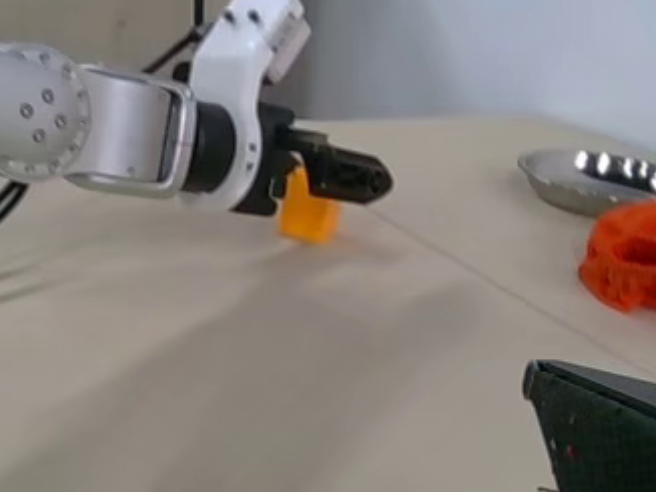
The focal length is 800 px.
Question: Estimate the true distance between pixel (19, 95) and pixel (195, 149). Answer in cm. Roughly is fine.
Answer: 10cm

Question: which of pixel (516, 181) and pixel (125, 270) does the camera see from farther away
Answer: Pixel (516, 181)

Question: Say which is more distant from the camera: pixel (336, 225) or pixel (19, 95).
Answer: Pixel (336, 225)

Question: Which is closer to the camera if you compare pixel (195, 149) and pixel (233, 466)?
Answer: Pixel (233, 466)

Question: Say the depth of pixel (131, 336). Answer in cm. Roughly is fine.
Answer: 37cm

